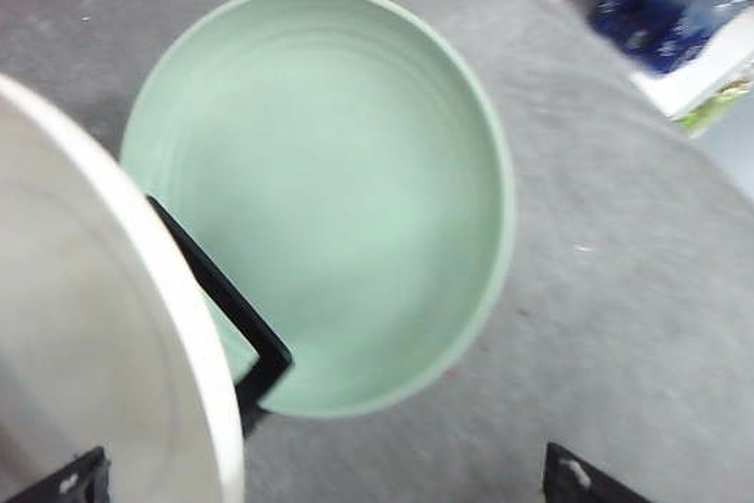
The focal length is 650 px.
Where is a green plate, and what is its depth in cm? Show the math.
Position in the image: (310, 130)
Endpoints: (229, 3), (443, 368)
Span in the image = √((443 − 229)² + (368 − 3)²) = 423 px
True span ≈ 19.9 cm
Distance from the camera = focal length × true span ÷ span in the image = 650 × 19.9 ÷ 423 = 30.6 cm
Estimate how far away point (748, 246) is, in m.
0.638
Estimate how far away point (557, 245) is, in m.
0.532
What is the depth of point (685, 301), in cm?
55.9
